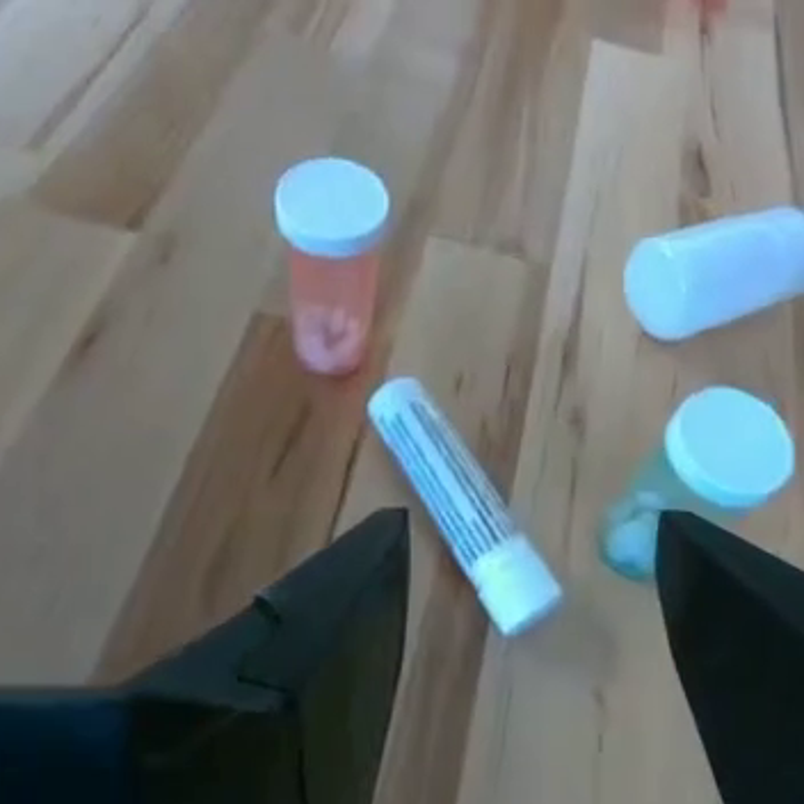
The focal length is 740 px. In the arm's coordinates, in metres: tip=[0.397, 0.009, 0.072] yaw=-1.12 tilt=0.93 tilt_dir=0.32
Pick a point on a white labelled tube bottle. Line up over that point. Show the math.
White labelled tube bottle: at (499, 558)
Spot straight below the gripper: (466, 681)
Gap right in the image ≈ 0.006 m
Gap up in the image ≈ 0.027 m
Image right, in the arm's axes = (cos(yaw), sin(yaw)) = (cos(-1.12), sin(-1.12)) = (0.436, -0.900)
Image up, in the arm's axes = (-sin(yaw), cos(yaw)) = (0.900, 0.436)
Move = gap right × image right + gap up × image up = 0.006 × (0.436, -0.900) + 0.027 × (0.900, 0.436) = (0.027, 0.006) m
Goal = tip + move = (0.397, 0.009) + (0.027, 0.006) = (0.424, 0.015) m
Length of the move = √(0.027² + 0.006²) = 0.028 m
Lined up to begin with (within 0.02 m)? 0.028 ≥ 0.02, so no
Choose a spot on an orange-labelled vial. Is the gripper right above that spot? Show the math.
Orange-labelled vial: at (330, 202)
Spot straight below the gripper: (466, 681)
Gap right in the image ≈ -0.041 m
Gap up in the image ≈ 0.091 m
Image right, in the arm's axes = (cos(yaw), sin(yaw)) = (cos(-1.12), sin(-1.12)) = (0.436, -0.900)
Image up, in the arm's axes = (-sin(yaw), cos(yaw)) = (0.900, 0.436)
Move = gap right × image right + gap up × image up = -0.041 × (0.436, -0.900) + 0.091 × (0.900, 0.436) = (0.064, 0.077) m
Goal = tip + move = (0.397, 0.009) + (0.064, 0.077) = (0.461, 0.086) m
Length of the move = √(0.064² + 0.077²) = 0.100 m
Lined up (within 0.02 m)? 0.100 ≥ 0.02, so no
